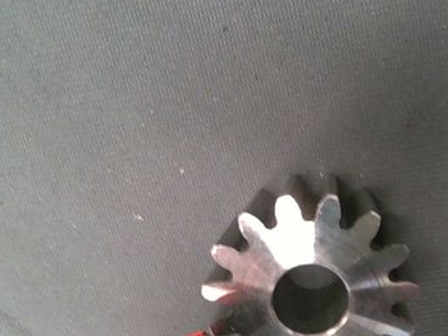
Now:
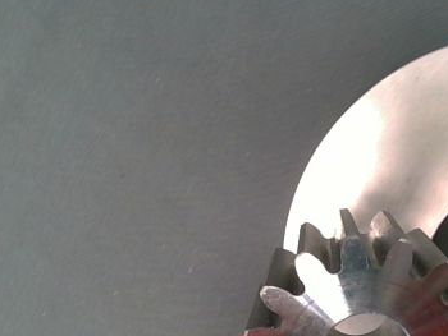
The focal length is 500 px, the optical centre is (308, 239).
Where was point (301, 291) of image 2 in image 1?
moved
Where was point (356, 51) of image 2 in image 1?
out of view
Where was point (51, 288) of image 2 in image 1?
out of view
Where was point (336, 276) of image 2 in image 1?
moved
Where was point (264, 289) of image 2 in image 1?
moved
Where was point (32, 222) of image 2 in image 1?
out of view
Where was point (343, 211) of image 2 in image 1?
moved
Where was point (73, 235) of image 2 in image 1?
out of view
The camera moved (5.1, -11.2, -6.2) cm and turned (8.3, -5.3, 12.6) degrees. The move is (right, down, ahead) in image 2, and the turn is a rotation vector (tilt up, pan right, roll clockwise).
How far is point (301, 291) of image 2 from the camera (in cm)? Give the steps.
In image 1: it moved, so can't triangulate
Estimated depth: about 8.5 cm
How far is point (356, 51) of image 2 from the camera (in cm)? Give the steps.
In image 1: out of view, so can't triangulate
Estimated depth: about 14.9 cm
